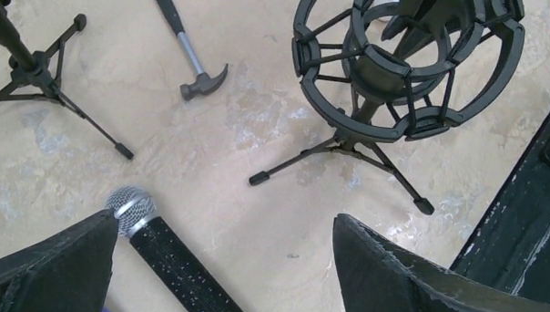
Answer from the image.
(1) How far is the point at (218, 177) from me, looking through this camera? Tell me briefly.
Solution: 17.0 inches or so.
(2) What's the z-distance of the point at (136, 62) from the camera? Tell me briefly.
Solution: Looks like 18.1 inches.
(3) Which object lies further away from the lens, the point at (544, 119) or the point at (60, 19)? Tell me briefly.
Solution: the point at (544, 119)
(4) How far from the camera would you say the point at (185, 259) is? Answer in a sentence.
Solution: It's 14.5 inches away.
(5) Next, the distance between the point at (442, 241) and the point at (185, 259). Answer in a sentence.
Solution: It comes to 11.3 inches.
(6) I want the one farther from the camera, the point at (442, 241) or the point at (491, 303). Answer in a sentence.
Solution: The point at (442, 241) is more distant.
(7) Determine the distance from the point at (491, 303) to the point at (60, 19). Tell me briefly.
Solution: 20.9 inches or so.
